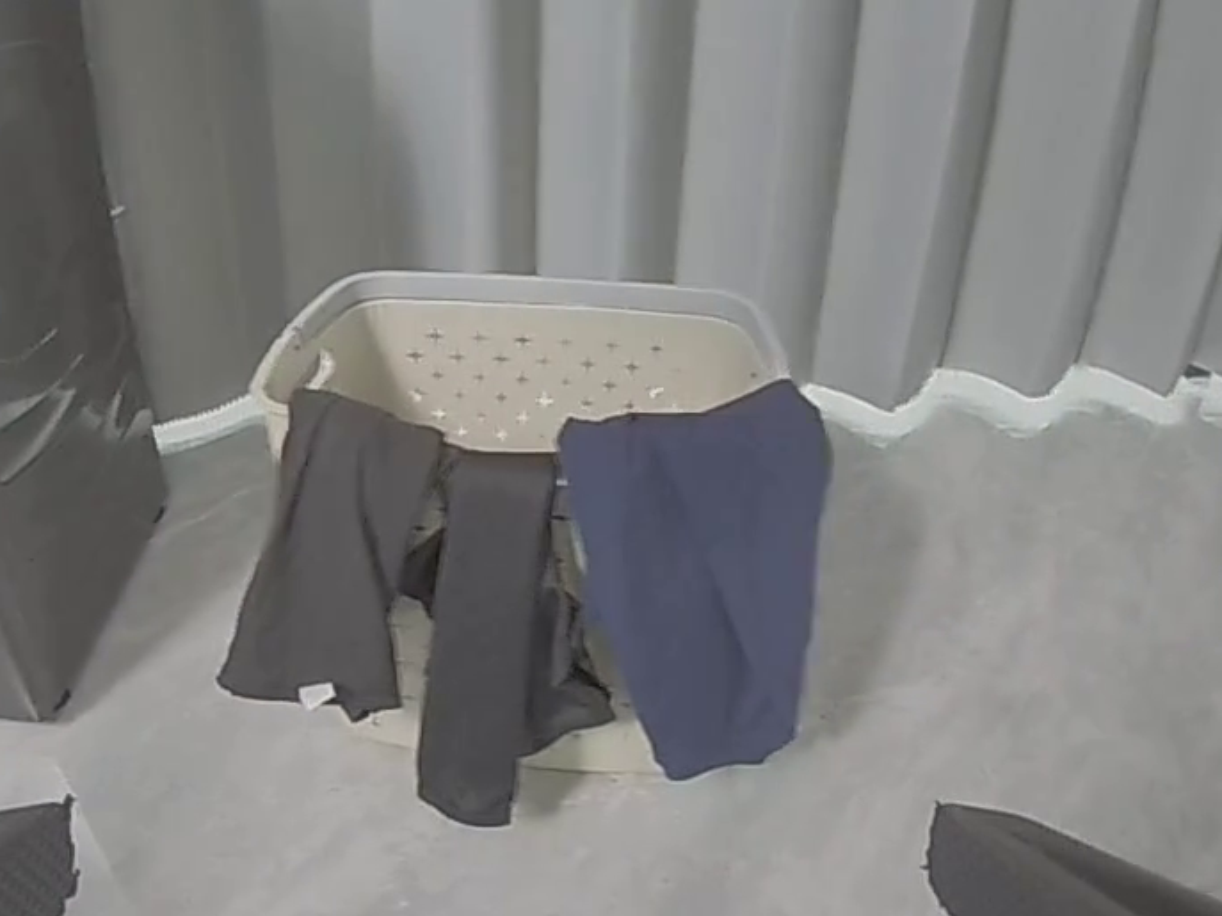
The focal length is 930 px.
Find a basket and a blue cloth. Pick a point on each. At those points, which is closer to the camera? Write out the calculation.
Basket: at (472, 356), depth ≈ 85.8 cm
Blue cloth: at (698, 518), depth ≈ 56.2 cm
Depths: 56.2 < 85.8
Closer to the camera: blue cloth
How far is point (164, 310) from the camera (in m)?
1.197
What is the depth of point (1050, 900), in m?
0.075
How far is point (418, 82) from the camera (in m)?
1.107
